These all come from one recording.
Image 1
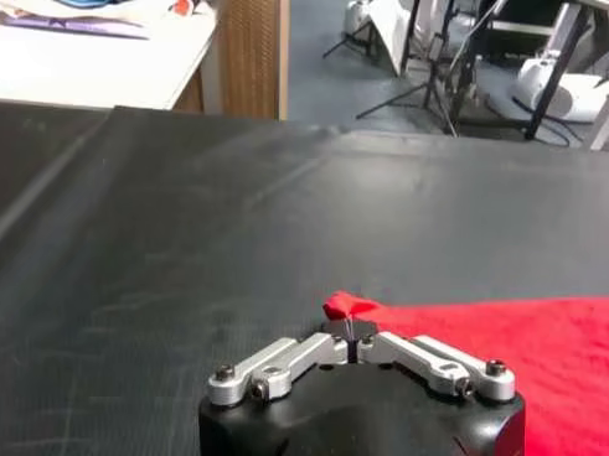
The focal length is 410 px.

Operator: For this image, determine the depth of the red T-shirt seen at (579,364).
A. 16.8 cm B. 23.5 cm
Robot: B
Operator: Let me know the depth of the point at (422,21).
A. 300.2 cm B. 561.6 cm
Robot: A
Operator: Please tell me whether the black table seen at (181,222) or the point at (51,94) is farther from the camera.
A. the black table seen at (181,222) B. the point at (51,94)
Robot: B
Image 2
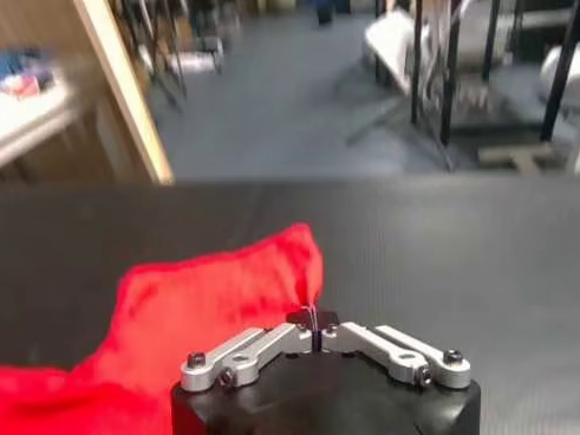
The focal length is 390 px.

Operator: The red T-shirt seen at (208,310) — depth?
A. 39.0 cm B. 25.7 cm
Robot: B
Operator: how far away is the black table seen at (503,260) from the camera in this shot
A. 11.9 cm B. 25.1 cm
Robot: B
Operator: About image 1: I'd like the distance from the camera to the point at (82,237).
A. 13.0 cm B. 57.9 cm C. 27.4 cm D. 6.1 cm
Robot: C
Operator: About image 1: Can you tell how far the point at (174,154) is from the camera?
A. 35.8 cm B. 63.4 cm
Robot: A
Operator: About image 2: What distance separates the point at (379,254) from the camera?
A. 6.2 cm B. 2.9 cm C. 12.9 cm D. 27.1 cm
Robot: D
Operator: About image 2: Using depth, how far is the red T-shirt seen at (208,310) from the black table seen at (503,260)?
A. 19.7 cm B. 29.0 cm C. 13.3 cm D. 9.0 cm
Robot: A
